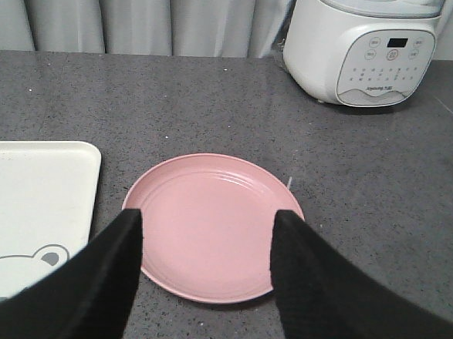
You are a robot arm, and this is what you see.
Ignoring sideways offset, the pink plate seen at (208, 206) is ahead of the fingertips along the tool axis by 290 mm.
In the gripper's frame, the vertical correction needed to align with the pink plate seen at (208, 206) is 160 mm down.
